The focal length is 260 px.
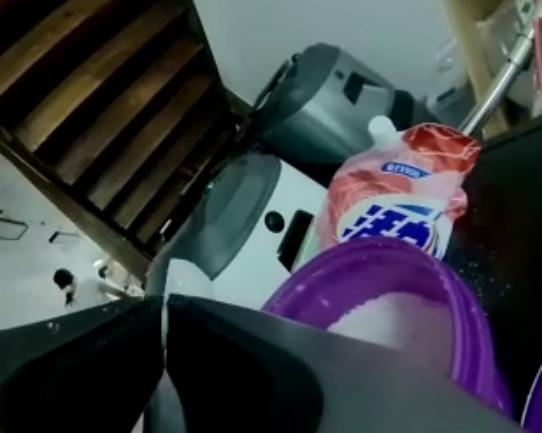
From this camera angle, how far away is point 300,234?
685mm

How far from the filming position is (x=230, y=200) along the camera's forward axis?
25.10 inches

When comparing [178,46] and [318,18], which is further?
[178,46]

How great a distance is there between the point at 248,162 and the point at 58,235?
12.160ft

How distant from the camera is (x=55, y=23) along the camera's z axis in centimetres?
63.3

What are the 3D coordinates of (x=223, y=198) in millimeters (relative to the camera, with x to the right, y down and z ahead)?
(-110, -41, 632)

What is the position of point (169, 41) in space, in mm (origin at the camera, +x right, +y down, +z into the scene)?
(-527, -1022, 1247)

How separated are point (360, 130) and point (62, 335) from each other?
107.2cm

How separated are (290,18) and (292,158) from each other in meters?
0.689

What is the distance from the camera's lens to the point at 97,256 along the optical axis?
13.677ft

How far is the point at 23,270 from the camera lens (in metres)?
2.353

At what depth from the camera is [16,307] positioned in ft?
5.770

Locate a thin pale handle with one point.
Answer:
[511,70]

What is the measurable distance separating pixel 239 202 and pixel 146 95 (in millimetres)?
1012

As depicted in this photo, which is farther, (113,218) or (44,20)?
(113,218)

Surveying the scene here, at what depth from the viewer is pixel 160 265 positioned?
2.296 feet

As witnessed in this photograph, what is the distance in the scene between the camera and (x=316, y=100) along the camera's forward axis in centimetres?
94.1

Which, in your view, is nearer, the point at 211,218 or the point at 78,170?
the point at 211,218
